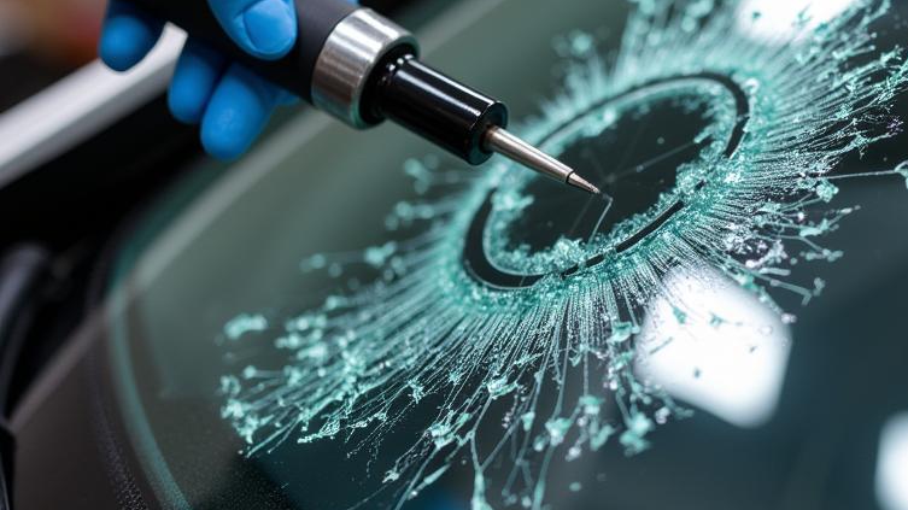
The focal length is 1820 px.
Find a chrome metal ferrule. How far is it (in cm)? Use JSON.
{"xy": [353, 63], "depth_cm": 47.1}
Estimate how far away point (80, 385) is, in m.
0.47
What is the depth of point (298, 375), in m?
0.45
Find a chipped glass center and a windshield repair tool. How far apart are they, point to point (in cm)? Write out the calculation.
Chipped glass center: pixel (627, 173), depth ~ 45.1 cm
Windshield repair tool: pixel (323, 42), depth ~ 48.2 cm
Gap across the image ~ 8.7 cm
Depth gap = 48.2 - 45.1 = 3.1 cm
Distance = sqrt(gap across the image**2 + depth gap**2) = sqrt(8.7**2 + 3.1**2) = 9.2 cm
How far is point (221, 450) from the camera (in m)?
0.43
